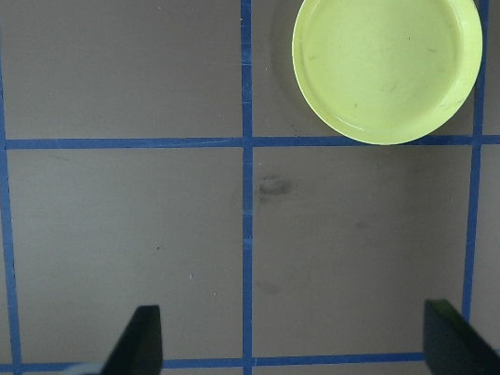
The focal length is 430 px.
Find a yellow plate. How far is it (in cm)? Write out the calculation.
Pixel: (388, 37)
Edge pixels: (292, 45), (481, 45)
Size in the image = 481 - 292 = 189 px
True size ≈ 18.5 cm
Distance from the camera = focal length × true size / size in the image = 430 × 18.5 / 189 = 42.1 cm
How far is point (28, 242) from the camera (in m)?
0.44
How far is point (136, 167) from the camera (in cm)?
43.3
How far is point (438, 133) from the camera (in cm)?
44.2
